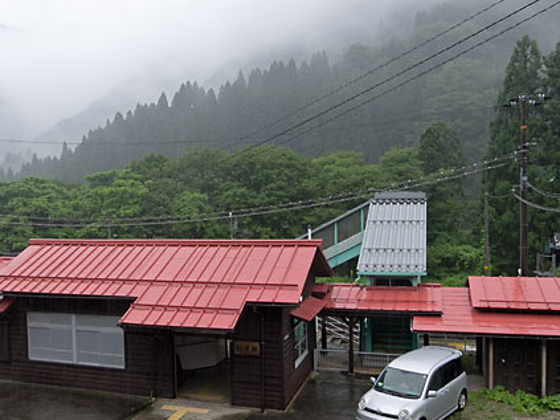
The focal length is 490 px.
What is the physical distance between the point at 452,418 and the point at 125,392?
821cm

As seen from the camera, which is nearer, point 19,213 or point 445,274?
point 445,274

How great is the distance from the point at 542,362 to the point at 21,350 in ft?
46.0

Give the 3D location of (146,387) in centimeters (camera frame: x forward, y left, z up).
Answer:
(1292, 351, -465)

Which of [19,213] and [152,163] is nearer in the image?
[19,213]

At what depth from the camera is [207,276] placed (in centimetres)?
1278

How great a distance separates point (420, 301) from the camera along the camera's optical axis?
47.4ft

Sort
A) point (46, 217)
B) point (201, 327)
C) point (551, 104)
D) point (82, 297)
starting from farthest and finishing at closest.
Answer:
point (46, 217) > point (551, 104) > point (82, 297) > point (201, 327)

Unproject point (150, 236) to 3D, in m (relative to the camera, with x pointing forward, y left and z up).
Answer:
(42.15, 11.18, -2.28)

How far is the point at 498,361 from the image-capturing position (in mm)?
12948

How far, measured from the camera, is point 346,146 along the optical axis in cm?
7392

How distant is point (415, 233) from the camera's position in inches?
689

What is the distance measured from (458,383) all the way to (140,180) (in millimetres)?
41631

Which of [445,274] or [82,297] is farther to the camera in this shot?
[445,274]

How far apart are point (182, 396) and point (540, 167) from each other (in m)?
30.7

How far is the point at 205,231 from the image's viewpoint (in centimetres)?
4174

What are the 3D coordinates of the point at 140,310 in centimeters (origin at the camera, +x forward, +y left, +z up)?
(1173, 333, -241)

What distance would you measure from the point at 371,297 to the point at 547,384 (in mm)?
4869

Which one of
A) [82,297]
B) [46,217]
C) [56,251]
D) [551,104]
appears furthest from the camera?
[46,217]

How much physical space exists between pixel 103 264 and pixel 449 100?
72.7m

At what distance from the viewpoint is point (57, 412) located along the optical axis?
12075mm

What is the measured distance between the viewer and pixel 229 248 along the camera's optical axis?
14.1 metres

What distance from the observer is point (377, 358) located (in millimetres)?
15094
